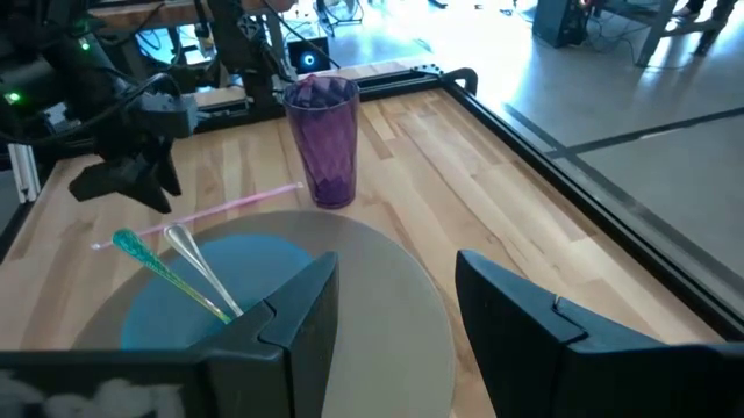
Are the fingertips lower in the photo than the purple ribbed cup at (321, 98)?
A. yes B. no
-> A
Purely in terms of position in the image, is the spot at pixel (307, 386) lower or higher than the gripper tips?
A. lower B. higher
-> A
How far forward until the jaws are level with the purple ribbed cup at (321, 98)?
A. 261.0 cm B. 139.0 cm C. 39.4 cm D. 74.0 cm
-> C
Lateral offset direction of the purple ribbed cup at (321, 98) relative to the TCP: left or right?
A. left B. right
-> A
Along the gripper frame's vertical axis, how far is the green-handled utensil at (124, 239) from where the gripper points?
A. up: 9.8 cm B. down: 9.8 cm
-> B
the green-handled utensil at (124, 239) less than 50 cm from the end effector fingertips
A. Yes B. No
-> A
